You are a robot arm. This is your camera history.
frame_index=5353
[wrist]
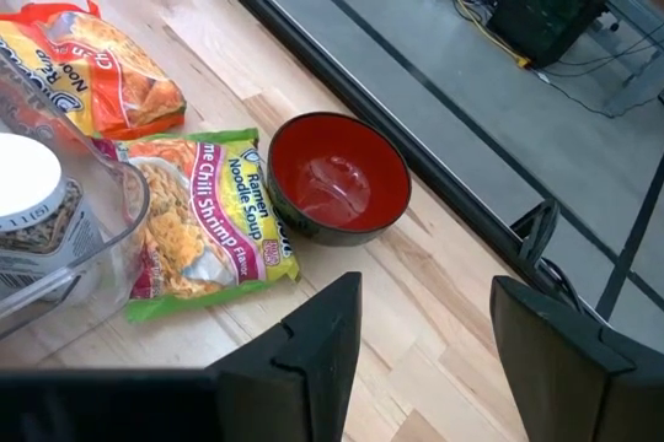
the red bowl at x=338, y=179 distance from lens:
339mm
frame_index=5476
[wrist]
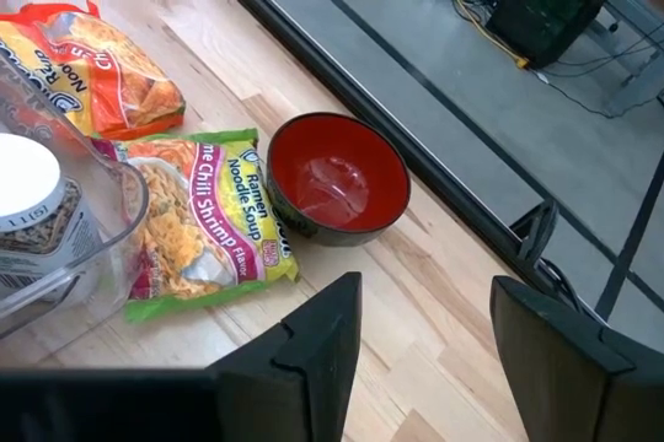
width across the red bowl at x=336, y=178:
114mm
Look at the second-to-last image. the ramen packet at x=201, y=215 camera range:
278mm
